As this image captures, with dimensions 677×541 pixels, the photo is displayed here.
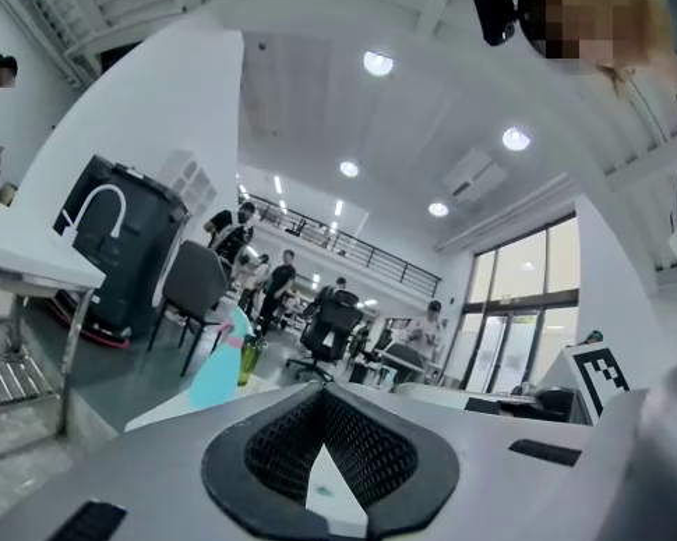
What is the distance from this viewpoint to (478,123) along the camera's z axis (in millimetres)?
3651

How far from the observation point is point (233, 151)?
10.181ft

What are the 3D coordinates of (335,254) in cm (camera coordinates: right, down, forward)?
(-7.6, -47.3, 617.6)

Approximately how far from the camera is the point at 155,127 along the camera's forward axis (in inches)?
58.62

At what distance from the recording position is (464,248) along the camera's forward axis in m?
6.14

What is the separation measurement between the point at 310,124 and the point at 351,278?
15.339ft

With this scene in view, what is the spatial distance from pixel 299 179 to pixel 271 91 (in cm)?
318.0

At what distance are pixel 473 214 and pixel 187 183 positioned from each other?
22.771ft

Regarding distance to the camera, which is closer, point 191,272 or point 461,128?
point 191,272

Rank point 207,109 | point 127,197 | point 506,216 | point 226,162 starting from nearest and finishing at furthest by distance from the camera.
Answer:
point 127,197 → point 207,109 → point 226,162 → point 506,216

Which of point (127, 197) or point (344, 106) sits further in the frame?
point (344, 106)

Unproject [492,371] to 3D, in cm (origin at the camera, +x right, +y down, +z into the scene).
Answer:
(317.9, 201.3, 360.3)

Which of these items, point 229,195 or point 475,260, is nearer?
point 229,195

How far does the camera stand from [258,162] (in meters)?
7.22

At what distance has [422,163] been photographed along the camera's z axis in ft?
17.34

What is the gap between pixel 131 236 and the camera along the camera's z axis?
854 mm

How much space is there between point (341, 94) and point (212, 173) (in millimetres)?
3763

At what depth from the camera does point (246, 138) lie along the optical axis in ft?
20.86

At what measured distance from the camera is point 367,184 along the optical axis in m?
6.70

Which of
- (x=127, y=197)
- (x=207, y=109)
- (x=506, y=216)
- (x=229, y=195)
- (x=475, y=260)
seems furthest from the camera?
(x=475, y=260)

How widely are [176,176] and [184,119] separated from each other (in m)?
0.70

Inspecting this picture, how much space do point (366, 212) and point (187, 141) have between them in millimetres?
6102

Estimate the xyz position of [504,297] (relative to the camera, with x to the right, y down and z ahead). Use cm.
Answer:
(379.0, 57.8, 419.5)
